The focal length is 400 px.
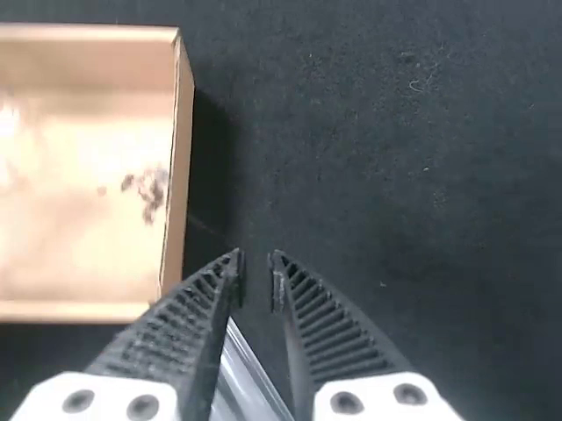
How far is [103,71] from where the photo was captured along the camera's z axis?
0.777 feet

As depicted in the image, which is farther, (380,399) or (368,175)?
(368,175)

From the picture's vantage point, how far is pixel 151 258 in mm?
231

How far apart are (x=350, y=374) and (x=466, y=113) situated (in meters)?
0.225

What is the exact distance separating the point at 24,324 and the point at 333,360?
20.7 centimetres

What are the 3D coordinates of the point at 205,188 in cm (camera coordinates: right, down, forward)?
(-4.3, -1.2, 24.3)

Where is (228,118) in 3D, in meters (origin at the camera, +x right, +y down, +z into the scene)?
(-0.030, -0.057, 0.255)

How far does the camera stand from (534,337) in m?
0.225

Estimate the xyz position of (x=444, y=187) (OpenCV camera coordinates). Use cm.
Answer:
(10.4, -1.2, 24.6)

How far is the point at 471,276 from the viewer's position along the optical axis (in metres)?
0.233

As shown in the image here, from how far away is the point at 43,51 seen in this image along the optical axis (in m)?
0.221

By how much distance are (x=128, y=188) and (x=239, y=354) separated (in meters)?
0.118

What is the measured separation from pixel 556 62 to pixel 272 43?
0.193m

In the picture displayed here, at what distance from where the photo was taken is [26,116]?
0.253m

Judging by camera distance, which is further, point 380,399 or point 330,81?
point 330,81

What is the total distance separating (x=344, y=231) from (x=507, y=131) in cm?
12.6

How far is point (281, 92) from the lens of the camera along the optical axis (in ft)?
0.852

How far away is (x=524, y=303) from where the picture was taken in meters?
0.229

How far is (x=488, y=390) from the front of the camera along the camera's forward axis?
0.716ft

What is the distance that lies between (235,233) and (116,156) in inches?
3.50
